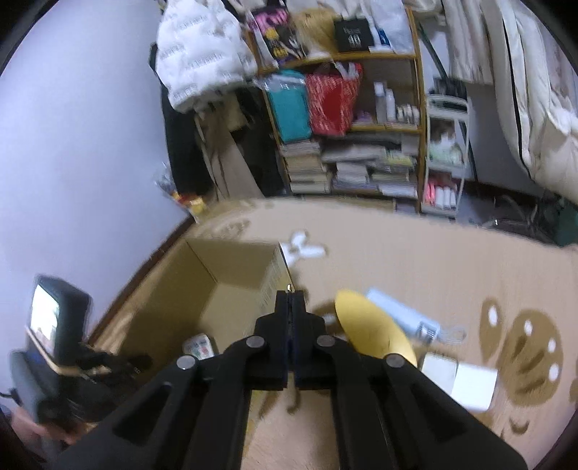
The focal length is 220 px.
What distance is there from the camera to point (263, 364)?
0.071 m

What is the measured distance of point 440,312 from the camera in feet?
0.766

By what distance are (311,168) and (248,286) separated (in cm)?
83.4

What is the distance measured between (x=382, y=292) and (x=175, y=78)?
2.813 feet

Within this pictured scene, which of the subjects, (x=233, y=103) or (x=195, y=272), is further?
(x=233, y=103)

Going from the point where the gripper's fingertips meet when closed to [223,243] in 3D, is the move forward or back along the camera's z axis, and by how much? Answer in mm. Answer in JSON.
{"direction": "forward", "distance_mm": 135}

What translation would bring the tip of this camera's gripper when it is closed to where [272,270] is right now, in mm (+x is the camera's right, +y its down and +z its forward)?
(-17, -6, 86)

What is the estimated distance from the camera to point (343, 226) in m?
0.400

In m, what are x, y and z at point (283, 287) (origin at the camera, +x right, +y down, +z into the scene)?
(-0.006, 0.053, 0.246)

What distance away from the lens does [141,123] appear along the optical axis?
33.64 inches

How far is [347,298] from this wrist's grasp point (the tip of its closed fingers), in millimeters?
164

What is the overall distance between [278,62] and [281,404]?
108.1 centimetres

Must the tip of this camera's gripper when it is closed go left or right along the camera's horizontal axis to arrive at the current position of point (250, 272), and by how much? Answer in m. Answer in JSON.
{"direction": "left", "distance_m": 0.051}

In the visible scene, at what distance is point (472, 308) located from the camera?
0.218 metres

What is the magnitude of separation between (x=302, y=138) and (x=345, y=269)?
0.784 m

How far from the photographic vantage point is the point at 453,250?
0.974 ft

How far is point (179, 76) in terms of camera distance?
546 millimetres

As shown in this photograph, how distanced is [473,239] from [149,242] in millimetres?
1370

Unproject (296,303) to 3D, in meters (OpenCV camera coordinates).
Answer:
(0.004, 0.032, 0.109)

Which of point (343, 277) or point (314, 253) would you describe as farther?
point (314, 253)

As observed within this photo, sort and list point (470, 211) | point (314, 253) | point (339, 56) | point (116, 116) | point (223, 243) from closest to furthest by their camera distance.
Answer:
point (223, 243)
point (314, 253)
point (339, 56)
point (116, 116)
point (470, 211)

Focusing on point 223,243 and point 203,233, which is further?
point 203,233

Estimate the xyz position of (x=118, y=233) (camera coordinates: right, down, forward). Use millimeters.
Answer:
(-877, -30, 903)

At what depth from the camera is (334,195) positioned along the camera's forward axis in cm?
110.0

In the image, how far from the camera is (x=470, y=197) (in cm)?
95.8

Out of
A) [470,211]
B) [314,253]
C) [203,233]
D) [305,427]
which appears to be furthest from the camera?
[470,211]

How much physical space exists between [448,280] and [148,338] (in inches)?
16.28
